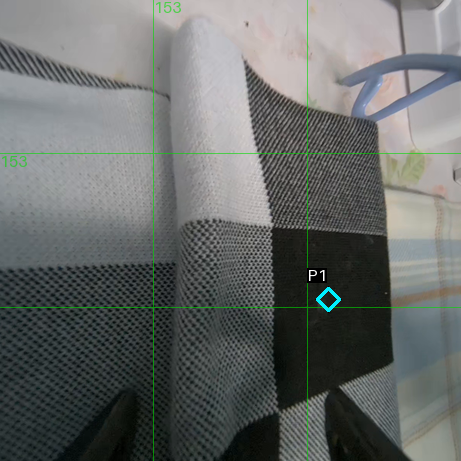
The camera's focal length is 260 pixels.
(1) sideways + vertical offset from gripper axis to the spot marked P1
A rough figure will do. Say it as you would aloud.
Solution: fifty-three millimetres right and one millimetre up
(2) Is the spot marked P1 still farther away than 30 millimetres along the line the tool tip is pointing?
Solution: yes
